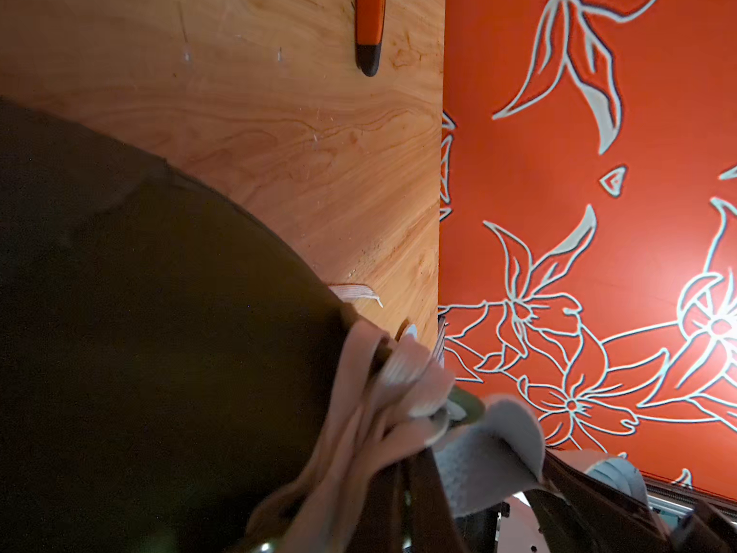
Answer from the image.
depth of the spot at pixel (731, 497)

about 0.553 metres

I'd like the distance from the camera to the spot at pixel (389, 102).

about 0.280 metres

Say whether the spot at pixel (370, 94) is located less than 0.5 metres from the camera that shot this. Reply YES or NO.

YES

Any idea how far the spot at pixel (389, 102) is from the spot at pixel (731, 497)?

about 0.911 metres

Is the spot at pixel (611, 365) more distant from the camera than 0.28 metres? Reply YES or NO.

YES

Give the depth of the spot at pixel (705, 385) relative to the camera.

about 0.494 metres

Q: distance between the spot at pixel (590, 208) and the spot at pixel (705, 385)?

about 0.361 metres

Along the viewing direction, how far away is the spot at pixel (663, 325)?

about 0.487 metres

